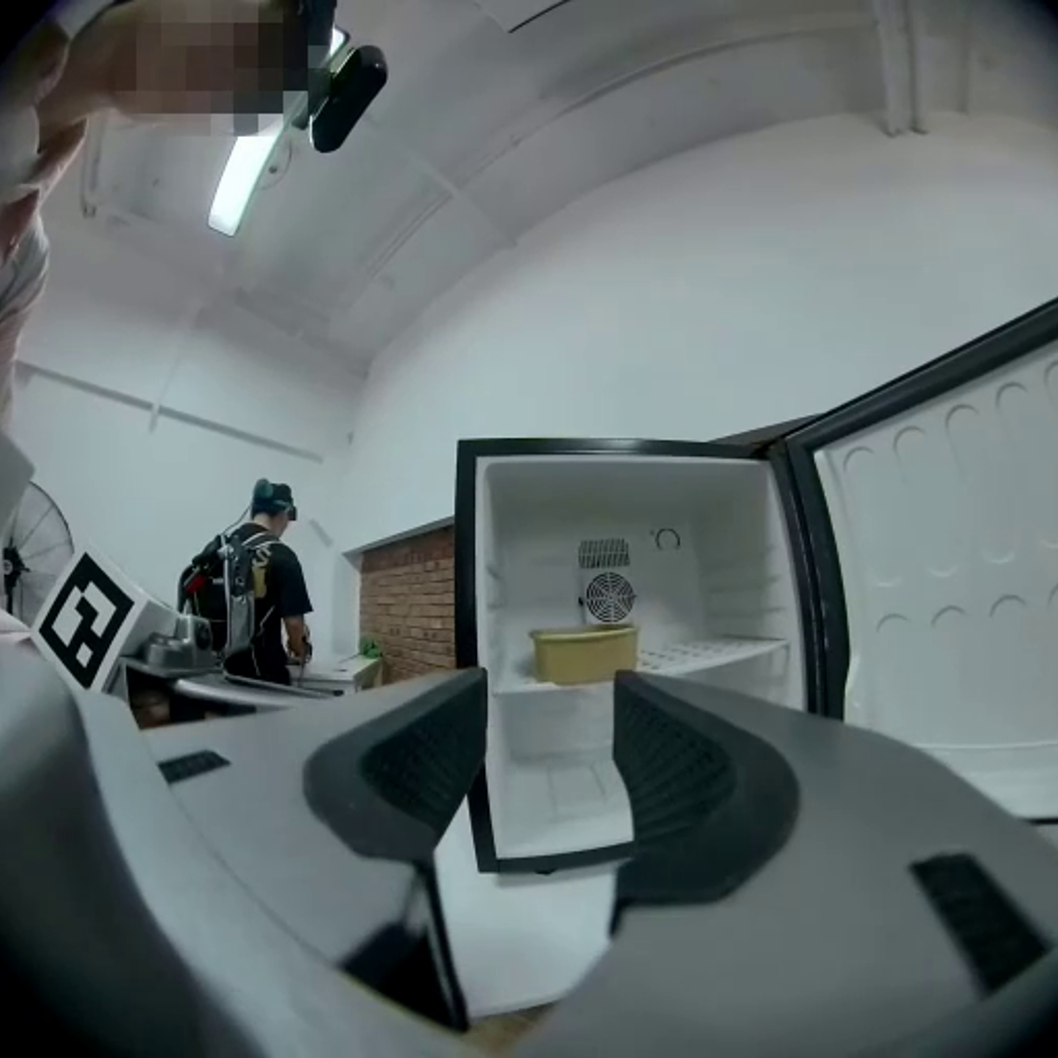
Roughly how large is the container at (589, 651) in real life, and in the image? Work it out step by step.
Real size ~ 10.4 cm
Opposite edges: (536, 659), (637, 650)
Size in the image = sqrt((637 - 536)**2 + (659 - 650)**2) = 101 px
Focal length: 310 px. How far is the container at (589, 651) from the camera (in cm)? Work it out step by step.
Distance = focal length * real size / size in the image = 310 * 10.4 / 101 = 31.9 cm
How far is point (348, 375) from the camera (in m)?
2.359
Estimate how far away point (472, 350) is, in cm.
151.0
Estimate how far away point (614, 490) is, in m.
0.411
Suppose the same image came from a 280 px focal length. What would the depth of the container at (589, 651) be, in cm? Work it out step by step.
Distance = focal length * real size / size in the image = 280 * 10.4 / 101 = 28.8 cm
